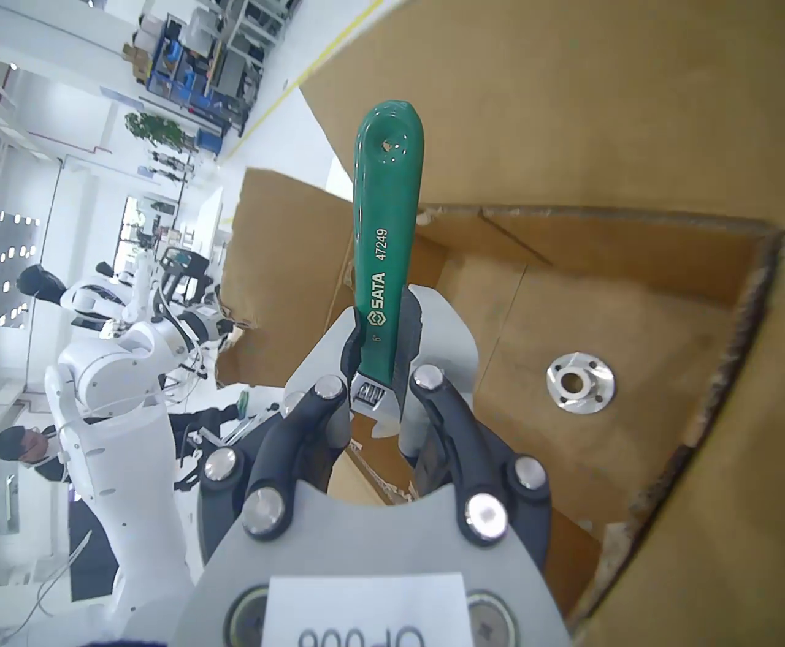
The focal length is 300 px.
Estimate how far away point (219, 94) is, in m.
4.55
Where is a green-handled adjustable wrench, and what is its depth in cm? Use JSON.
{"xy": [390, 140], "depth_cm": 9.5}
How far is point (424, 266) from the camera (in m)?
0.39
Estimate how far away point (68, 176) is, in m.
4.65
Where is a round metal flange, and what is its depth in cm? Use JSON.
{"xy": [581, 385], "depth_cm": 25.8}
